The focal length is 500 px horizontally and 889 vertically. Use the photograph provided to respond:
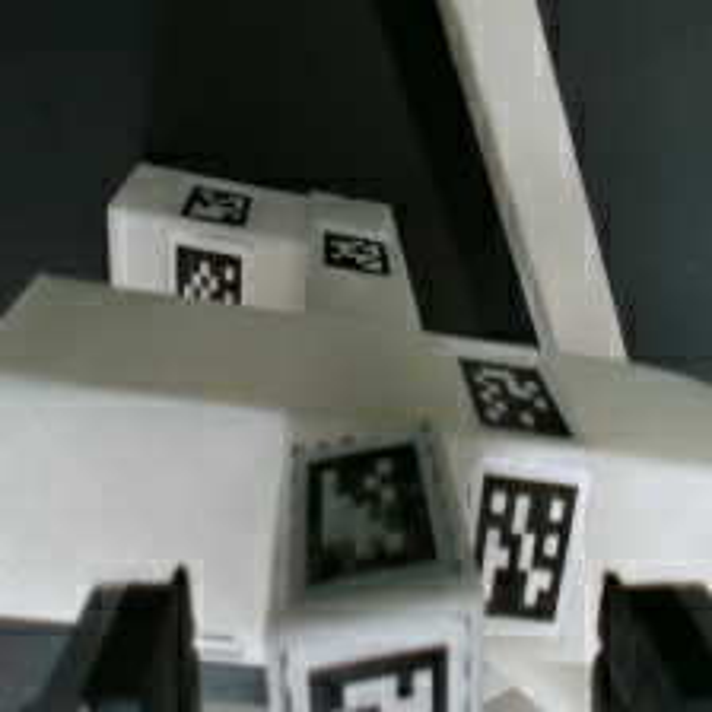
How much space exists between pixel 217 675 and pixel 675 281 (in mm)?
217

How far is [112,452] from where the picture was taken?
0.304 feet

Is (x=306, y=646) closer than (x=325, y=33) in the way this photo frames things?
Yes

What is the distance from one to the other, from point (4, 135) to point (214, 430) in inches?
5.24

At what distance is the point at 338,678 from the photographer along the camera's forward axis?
0.224 feet

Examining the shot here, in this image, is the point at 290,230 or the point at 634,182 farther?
the point at 634,182

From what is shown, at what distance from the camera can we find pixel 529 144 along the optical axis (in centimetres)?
15.6

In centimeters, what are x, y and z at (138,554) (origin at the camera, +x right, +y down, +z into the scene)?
(-4.3, 2.2, 9.7)

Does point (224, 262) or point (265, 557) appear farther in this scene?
point (224, 262)

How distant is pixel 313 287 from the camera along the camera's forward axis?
0.136 metres

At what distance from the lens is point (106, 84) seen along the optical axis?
171mm

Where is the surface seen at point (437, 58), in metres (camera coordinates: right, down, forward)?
(0.027, -0.058, 0.177)

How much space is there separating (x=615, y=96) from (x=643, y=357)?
6.4 centimetres

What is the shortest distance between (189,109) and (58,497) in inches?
4.01

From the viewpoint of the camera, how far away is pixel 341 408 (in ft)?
0.309

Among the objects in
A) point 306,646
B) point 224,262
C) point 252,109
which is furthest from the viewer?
point 252,109

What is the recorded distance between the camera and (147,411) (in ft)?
0.300

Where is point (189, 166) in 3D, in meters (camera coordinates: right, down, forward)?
(-0.061, -0.037, 0.178)

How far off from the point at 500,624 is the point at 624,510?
0.091 feet

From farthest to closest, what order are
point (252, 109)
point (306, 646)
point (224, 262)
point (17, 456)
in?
1. point (252, 109)
2. point (224, 262)
3. point (17, 456)
4. point (306, 646)

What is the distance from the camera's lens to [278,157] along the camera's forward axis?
0.591 feet

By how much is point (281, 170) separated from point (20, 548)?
0.359 feet

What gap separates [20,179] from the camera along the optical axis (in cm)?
17.5
